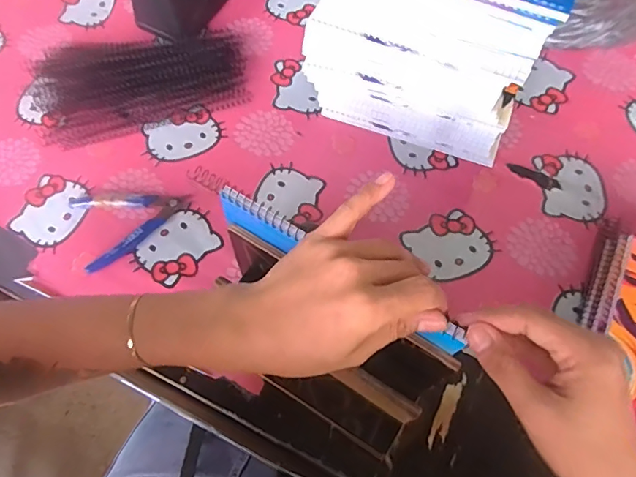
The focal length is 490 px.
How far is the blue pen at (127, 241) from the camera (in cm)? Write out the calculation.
Edge pixels: (160, 197), (92, 274)
Physical span parallel to the image plane ≈ 10.4 cm
Span in the image = √((160 − 92)² + (274 − 197)²) = 103 px
Depth = focal length × physical span ÷ span in the image = 490 × 10.4 ÷ 103 = 49.5 cm
